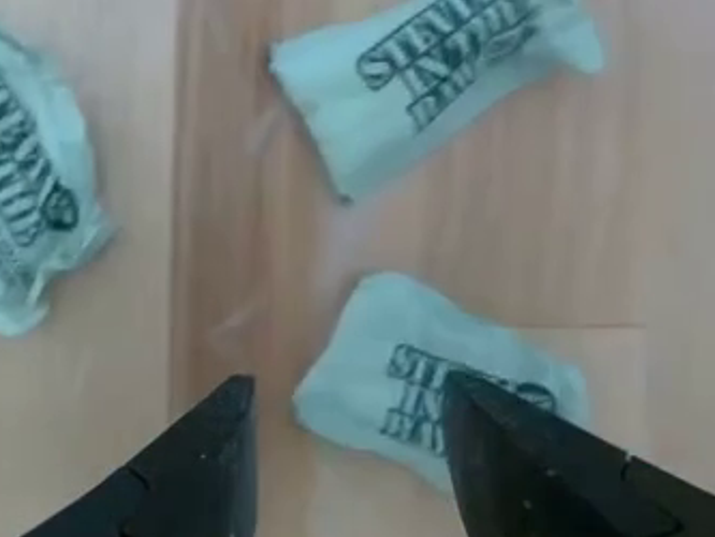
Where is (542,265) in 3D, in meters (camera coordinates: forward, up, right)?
(0.134, 0.001, 0.034)

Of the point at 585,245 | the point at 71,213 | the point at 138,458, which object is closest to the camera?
the point at 138,458

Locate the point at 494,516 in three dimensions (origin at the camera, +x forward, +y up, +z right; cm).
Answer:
(8.9, -3.1, 1.7)

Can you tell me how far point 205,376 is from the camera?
0.118 m

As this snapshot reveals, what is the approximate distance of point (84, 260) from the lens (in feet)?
0.361

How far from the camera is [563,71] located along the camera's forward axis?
0.133m

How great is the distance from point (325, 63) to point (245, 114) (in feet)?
0.053

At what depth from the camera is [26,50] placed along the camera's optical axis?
108 mm

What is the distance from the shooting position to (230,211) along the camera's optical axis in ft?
0.388

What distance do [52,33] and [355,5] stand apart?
0.052 m

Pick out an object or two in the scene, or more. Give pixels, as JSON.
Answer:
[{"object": "sachet", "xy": [436, 396]}]

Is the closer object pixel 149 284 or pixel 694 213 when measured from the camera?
pixel 149 284

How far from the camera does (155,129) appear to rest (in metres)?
0.115

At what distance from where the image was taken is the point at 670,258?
0.141 m

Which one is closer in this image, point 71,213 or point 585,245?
point 71,213

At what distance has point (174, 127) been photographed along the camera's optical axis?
0.379 ft

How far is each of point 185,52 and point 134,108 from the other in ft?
0.042
